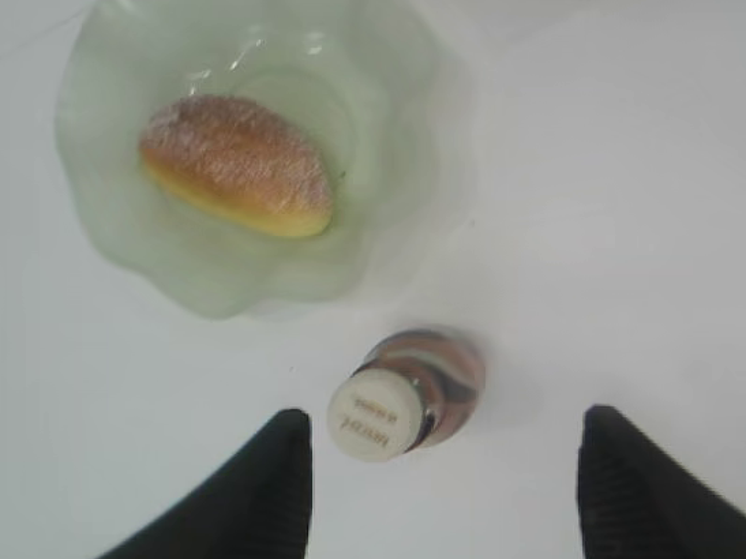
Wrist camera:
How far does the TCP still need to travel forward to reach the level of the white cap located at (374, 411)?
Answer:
97 millimetres
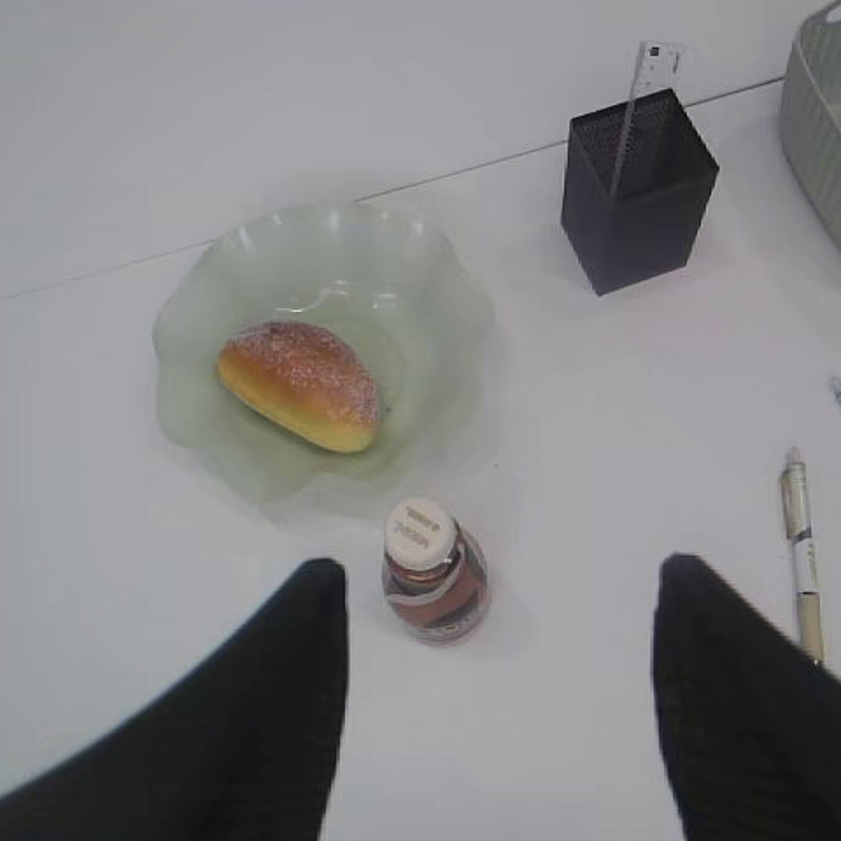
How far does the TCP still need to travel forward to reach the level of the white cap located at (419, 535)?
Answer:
233 millimetres
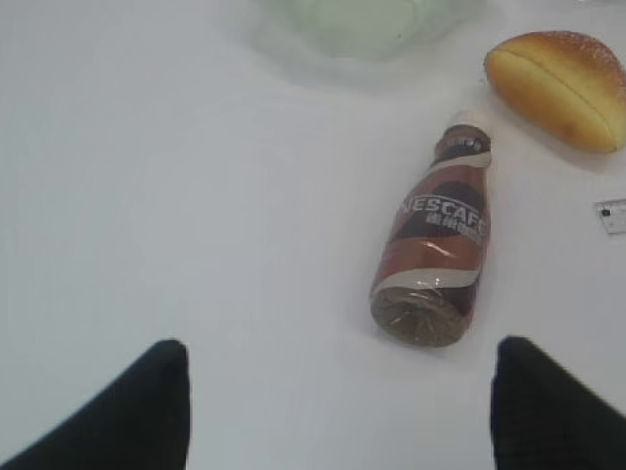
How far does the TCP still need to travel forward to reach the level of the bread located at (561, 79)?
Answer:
350 millimetres
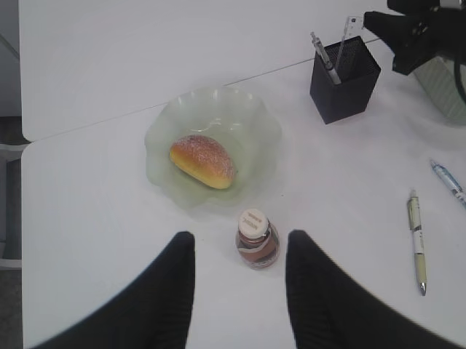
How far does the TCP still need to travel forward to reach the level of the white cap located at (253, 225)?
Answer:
233 millimetres
